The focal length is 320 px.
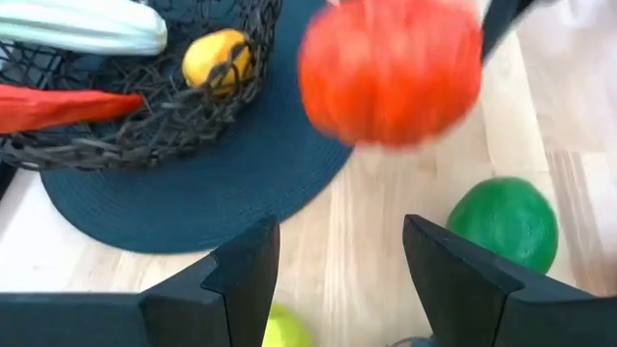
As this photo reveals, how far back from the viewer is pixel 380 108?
116 mm

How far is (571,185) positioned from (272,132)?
0.267 m

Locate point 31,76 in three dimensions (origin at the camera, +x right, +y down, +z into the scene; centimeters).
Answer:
(-30.4, -10.6, 34.8)

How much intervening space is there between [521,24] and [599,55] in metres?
0.079

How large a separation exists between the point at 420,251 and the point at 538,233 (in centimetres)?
15.4

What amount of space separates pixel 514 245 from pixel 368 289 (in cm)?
10.7

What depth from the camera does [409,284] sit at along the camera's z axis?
24.4cm

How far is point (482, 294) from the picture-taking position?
64 mm

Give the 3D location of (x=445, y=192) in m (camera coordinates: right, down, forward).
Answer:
(0.118, 0.016, 0.272)

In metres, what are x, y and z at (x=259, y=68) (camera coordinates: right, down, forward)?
(-0.041, -0.089, 0.270)

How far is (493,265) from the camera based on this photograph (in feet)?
0.227

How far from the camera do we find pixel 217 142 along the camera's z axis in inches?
12.71

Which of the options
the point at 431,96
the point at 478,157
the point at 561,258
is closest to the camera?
the point at 431,96

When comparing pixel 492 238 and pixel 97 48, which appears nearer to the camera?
pixel 492 238

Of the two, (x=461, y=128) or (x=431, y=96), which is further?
(x=461, y=128)

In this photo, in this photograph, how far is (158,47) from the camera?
372 mm

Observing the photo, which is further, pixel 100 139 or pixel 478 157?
pixel 478 157

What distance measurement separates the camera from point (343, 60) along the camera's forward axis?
11.7 cm

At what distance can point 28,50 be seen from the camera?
0.338 metres

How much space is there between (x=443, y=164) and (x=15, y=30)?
414mm

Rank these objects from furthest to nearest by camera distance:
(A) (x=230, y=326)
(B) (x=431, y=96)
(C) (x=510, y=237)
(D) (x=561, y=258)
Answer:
(D) (x=561, y=258) > (C) (x=510, y=237) > (B) (x=431, y=96) > (A) (x=230, y=326)

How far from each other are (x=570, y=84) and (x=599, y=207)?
125 millimetres

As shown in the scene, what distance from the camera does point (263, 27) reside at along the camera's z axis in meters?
0.255
